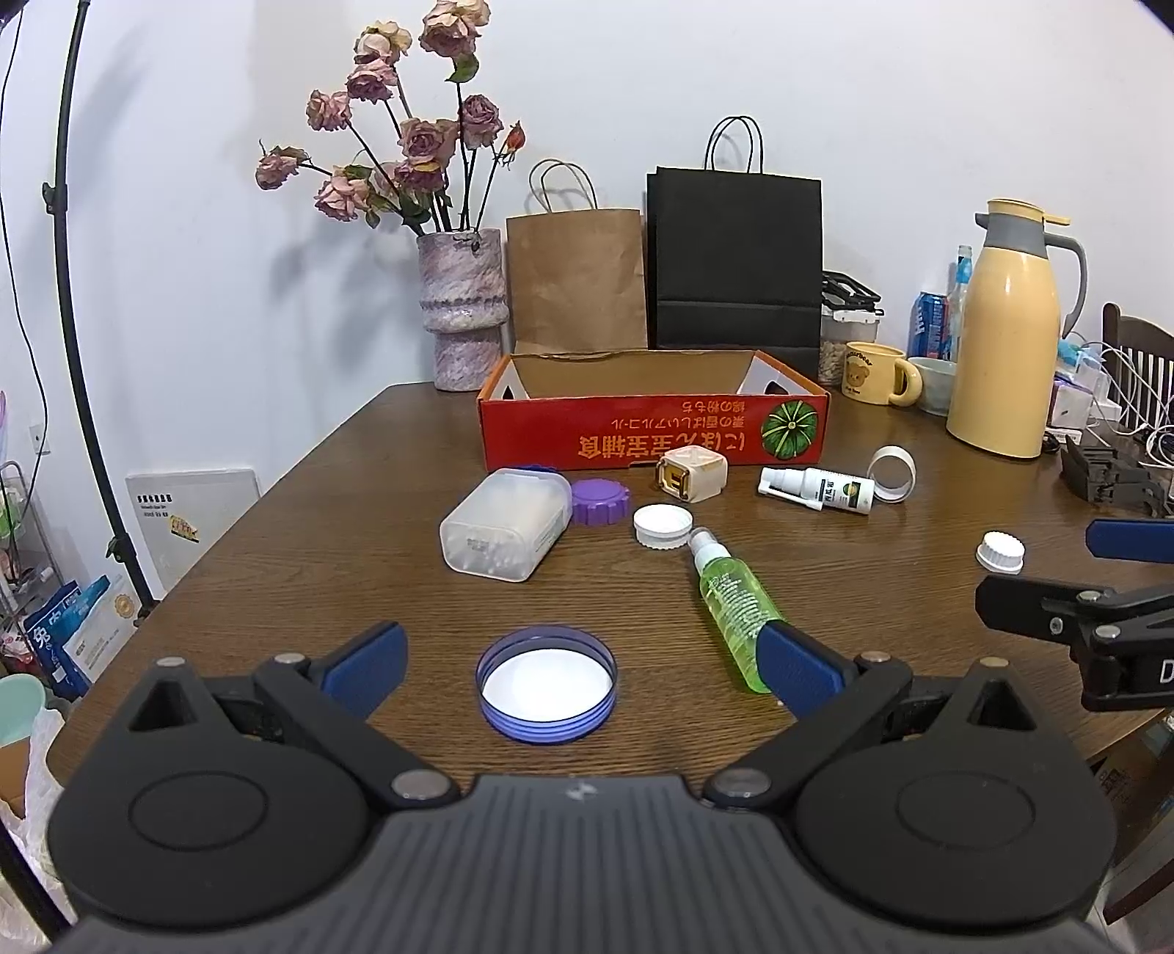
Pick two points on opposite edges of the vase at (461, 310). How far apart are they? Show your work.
Physical size ≈ 12.4 cm
Edge pixels: (423, 314), (507, 307)
Apparent size = sqrt((507 - 423)^2 + (314 - 307)^2) = 84 px
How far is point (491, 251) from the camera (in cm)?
73.4
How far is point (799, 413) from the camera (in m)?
0.490
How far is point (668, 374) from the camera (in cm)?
70.1
